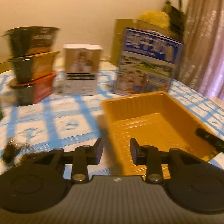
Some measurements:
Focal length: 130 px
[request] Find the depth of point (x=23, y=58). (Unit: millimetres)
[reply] approx. 277 mm
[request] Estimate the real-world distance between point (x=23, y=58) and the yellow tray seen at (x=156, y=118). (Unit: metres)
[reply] approx. 0.433 m
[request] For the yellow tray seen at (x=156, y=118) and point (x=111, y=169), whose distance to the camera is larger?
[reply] the yellow tray seen at (x=156, y=118)
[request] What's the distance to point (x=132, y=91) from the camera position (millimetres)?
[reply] approx. 512 mm
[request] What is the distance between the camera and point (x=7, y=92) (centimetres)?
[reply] approx. 40.7 cm
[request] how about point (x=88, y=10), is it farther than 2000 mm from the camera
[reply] no
